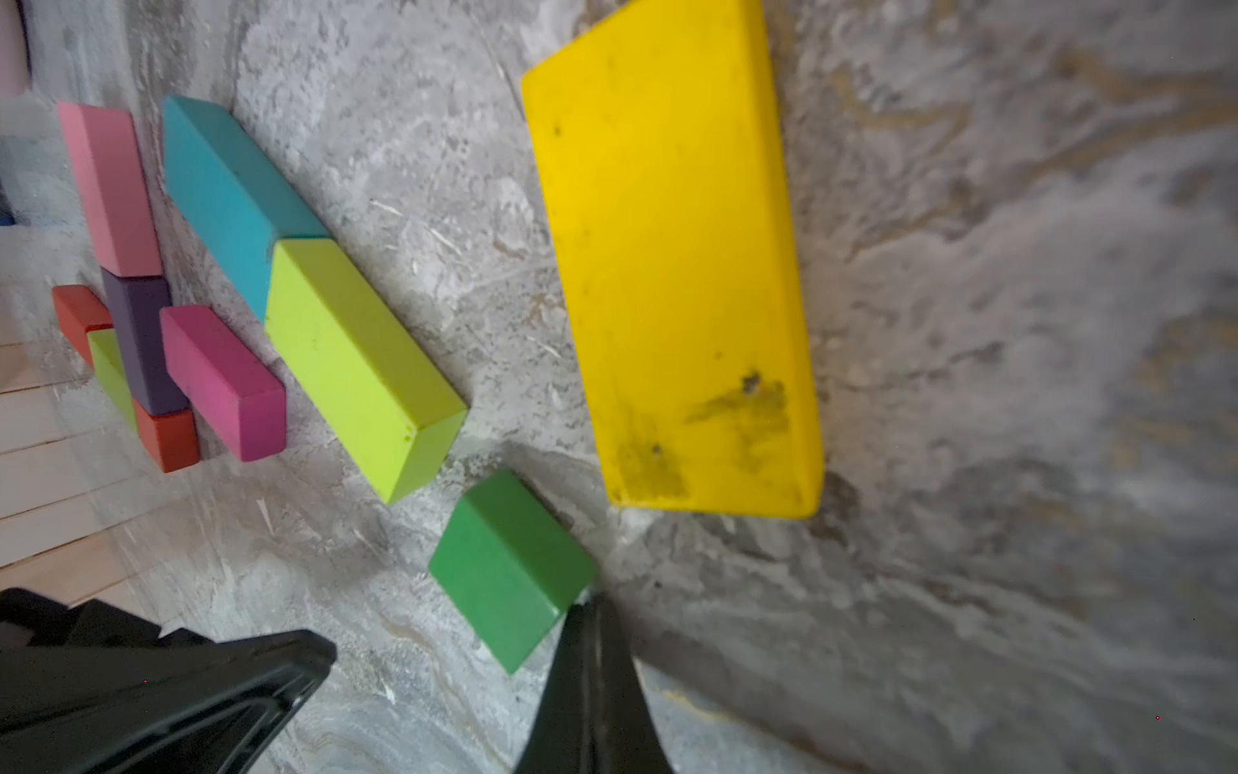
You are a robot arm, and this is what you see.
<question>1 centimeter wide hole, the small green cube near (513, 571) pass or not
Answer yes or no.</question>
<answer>no</answer>
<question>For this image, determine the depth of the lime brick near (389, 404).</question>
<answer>Estimated at 9.6 centimeters.</answer>
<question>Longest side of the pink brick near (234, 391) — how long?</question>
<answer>My estimate is 6.7 centimeters.</answer>
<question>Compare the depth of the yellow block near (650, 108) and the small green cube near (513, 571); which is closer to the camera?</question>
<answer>The yellow block, by the look of it.</answer>
